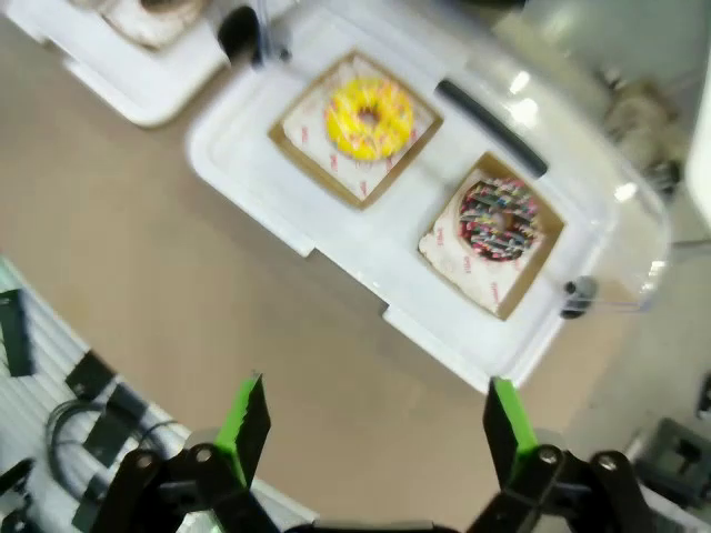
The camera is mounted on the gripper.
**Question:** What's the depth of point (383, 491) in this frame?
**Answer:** 43.6cm

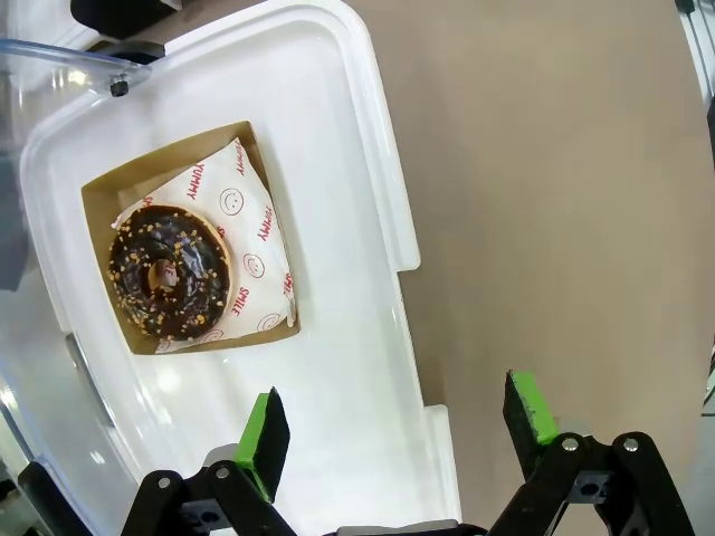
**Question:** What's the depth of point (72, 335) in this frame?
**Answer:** 30.2cm

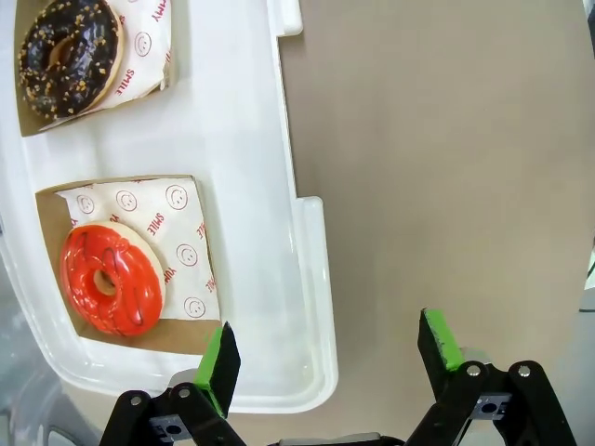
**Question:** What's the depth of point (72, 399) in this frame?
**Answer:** 31.9cm

